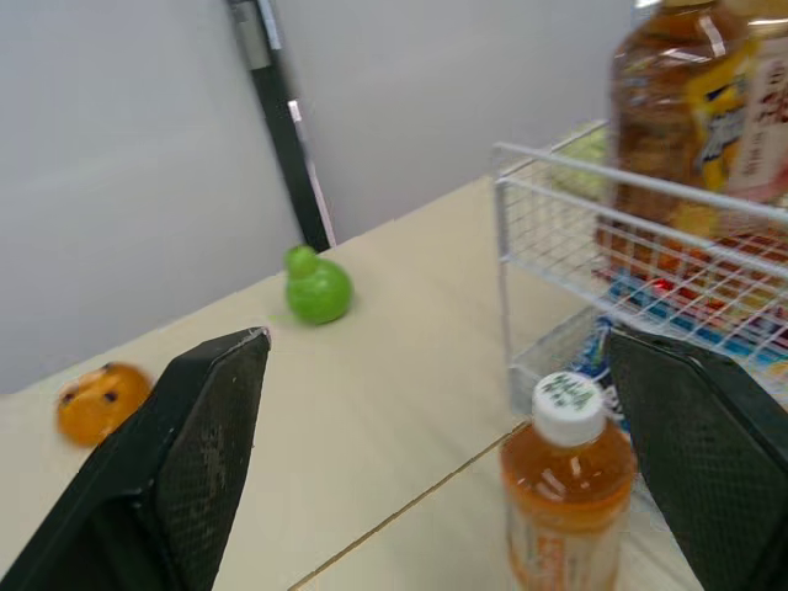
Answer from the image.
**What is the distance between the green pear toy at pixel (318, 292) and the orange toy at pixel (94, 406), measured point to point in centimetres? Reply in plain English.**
The distance is about 23.0 cm.

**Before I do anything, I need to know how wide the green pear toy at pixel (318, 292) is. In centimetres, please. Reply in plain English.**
About 6.8 cm.

